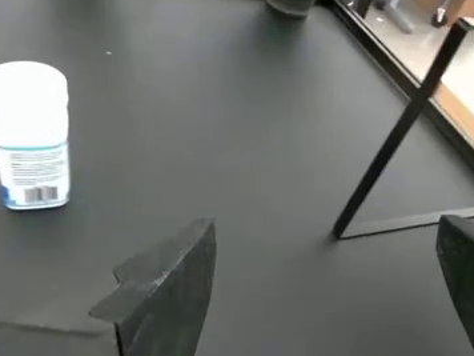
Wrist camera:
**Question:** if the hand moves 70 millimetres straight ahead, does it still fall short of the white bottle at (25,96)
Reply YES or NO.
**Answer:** YES

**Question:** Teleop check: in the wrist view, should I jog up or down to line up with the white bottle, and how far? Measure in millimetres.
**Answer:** 5 millimetres up

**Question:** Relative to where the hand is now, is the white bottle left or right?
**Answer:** Left

